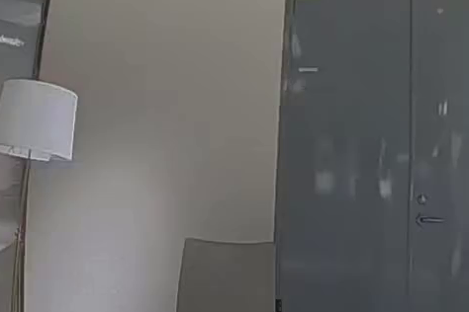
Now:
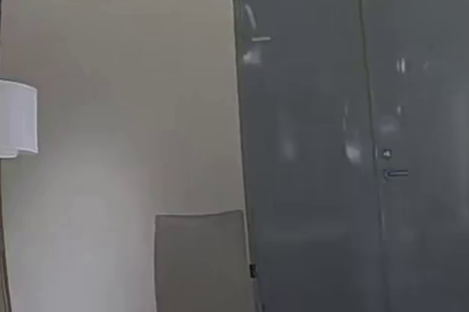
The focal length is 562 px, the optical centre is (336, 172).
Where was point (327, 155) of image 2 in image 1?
[361, 193]
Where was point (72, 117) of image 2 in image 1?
[111, 127]
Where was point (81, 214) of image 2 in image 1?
[107, 225]
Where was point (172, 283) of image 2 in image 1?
[195, 309]
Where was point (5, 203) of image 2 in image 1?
[30, 204]
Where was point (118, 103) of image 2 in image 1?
[157, 117]
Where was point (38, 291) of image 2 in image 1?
[53, 296]
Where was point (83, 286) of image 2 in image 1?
[100, 297]
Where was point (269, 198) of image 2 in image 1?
[299, 231]
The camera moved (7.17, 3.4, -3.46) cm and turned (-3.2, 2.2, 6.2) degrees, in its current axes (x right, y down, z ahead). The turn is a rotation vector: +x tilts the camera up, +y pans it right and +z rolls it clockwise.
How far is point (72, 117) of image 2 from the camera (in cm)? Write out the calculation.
Match in image 1: (111, 127)
Lens distortion: too large to triangulate
Estimated depth ≈ 283.2 cm
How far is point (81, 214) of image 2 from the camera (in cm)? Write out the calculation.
Match in image 1: (107, 225)
Lens distortion: too large to triangulate
Estimated depth ≈ 280.3 cm
